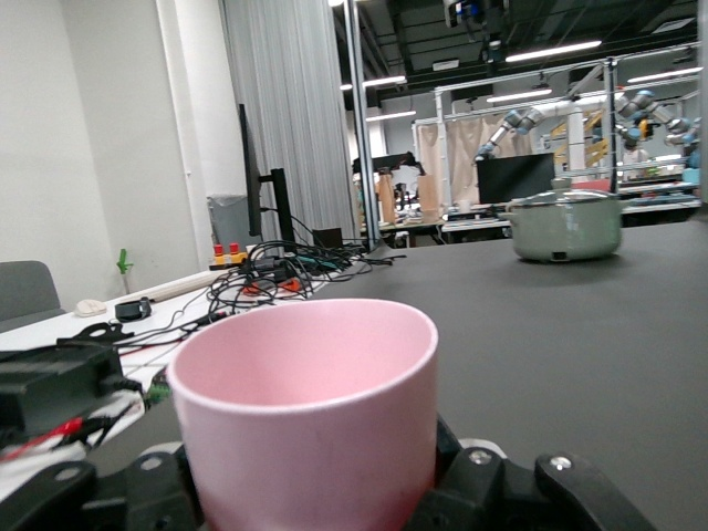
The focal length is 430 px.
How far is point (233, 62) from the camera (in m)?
2.85
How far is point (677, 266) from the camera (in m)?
0.82
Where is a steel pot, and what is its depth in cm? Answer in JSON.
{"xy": [564, 224], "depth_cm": 95.2}
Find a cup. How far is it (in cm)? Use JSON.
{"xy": [285, 434], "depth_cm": 7.9}
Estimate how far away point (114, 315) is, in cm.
103.9
